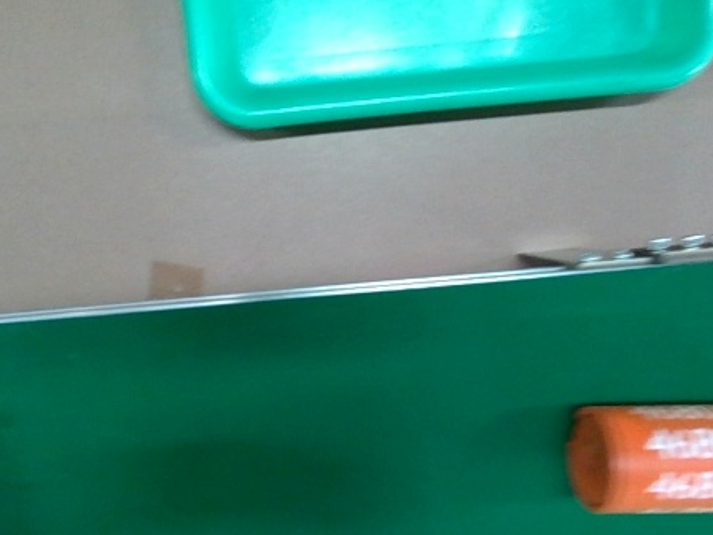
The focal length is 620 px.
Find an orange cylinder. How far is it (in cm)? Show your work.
Position in the image: (642, 459)
Edges: (689, 406), (689, 511)
Size in the image = 511 - 406 = 105 px
Physical size ≈ 4.5 cm
Distance from the camera = focal length * physical size / size in the image = 620 * 4.5 / 105 = 26.6 cm
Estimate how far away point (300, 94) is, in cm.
30.3
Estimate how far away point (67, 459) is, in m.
0.282
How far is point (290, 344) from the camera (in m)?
0.271
